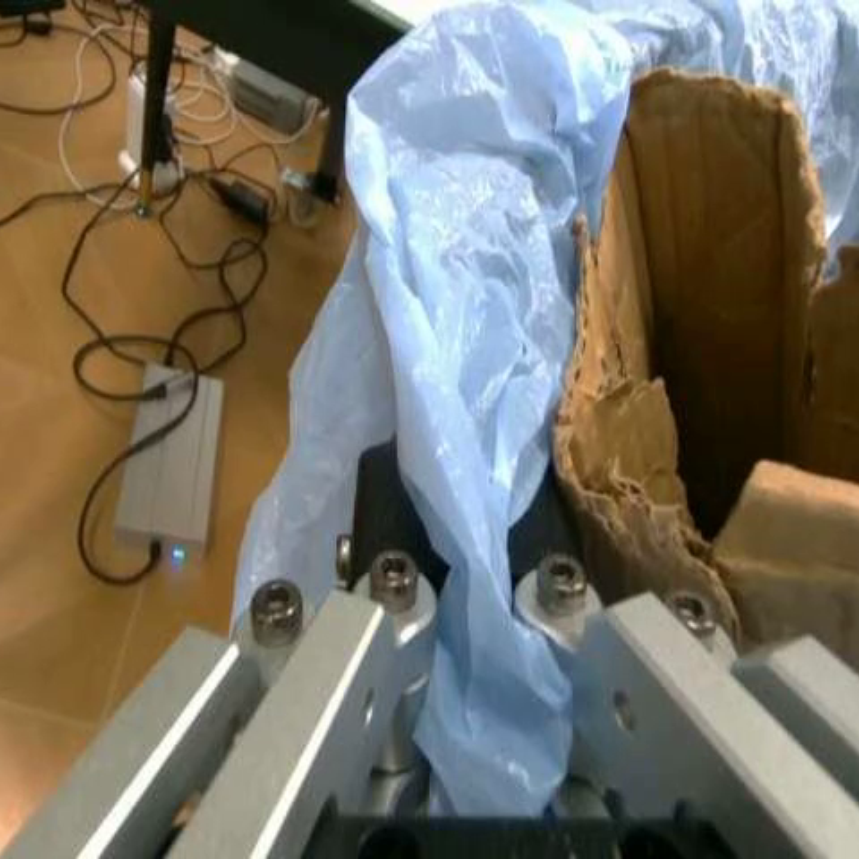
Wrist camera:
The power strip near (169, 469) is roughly 123 millimetres across.
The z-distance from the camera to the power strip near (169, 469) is 921 millimetres.
